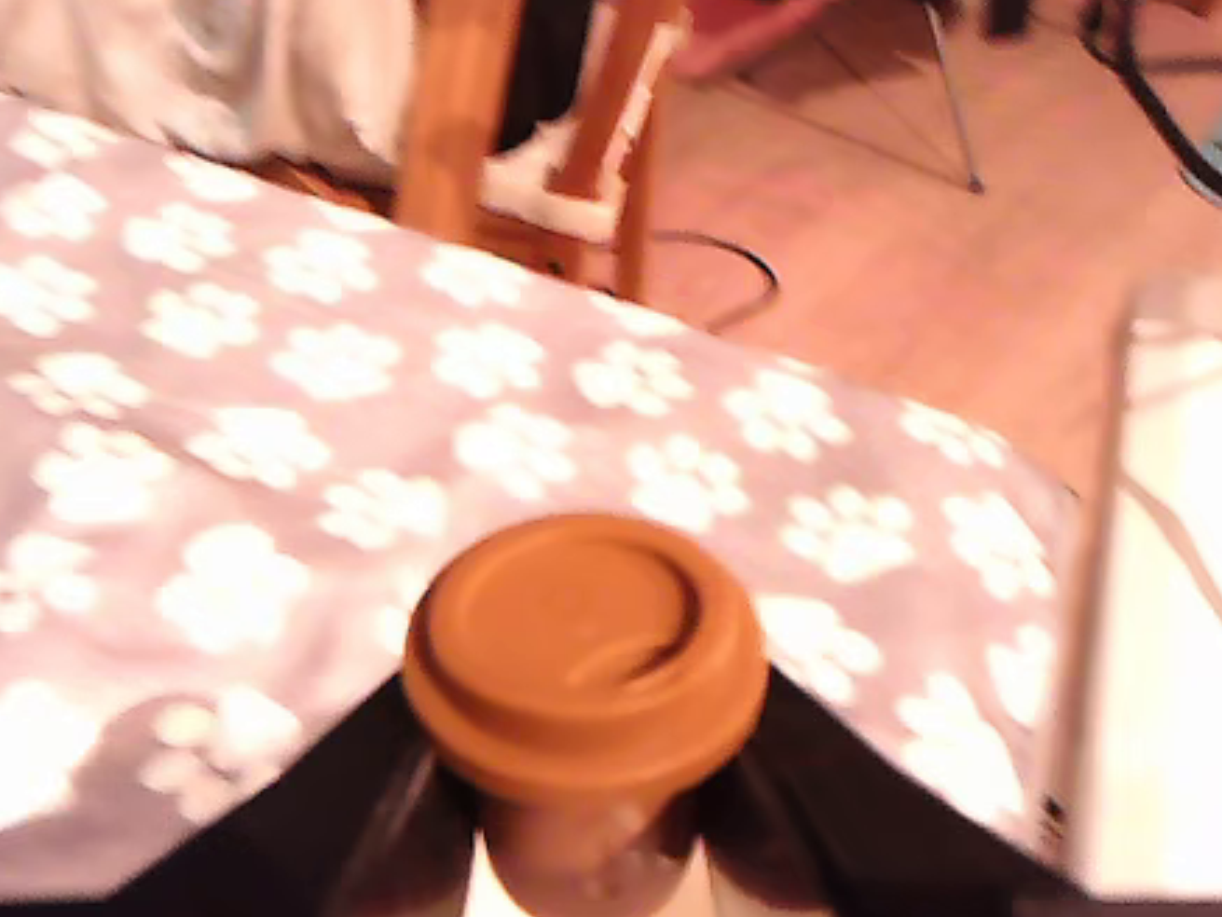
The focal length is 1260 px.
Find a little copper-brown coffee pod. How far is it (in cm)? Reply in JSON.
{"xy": [585, 669], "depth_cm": 10.2}
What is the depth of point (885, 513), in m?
0.341
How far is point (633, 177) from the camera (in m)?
1.162
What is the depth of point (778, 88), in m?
2.053
